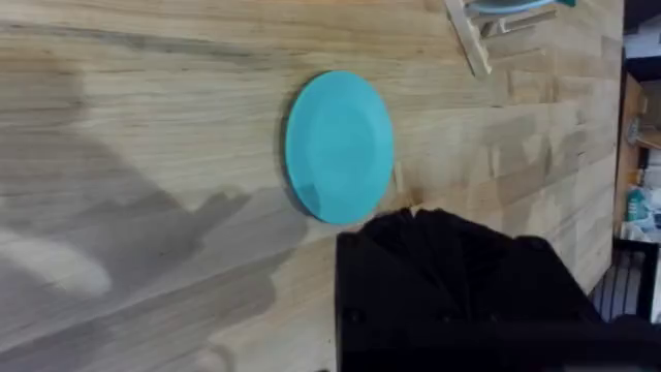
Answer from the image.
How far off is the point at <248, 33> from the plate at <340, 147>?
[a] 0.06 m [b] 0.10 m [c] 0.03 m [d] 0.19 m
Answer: [b]
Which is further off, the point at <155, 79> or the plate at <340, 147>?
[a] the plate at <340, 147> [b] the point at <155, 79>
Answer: [a]
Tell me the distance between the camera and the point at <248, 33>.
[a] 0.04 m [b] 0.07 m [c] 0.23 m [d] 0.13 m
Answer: [c]
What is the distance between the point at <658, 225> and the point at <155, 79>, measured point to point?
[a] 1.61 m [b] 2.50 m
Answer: [b]
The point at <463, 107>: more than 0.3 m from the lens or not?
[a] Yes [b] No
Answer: [a]
